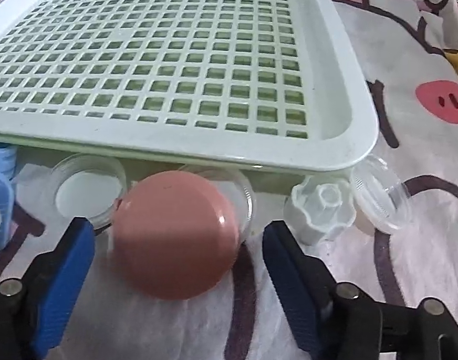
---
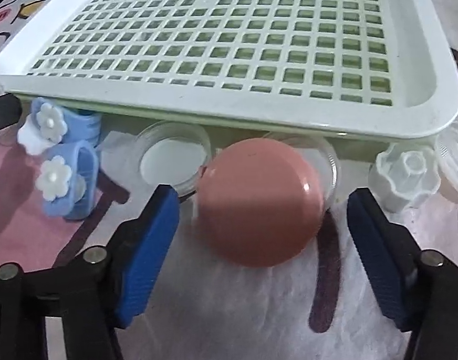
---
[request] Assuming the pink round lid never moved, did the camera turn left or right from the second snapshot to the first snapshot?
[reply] Right.
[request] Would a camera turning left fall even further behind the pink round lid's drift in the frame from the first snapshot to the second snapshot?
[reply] Yes.
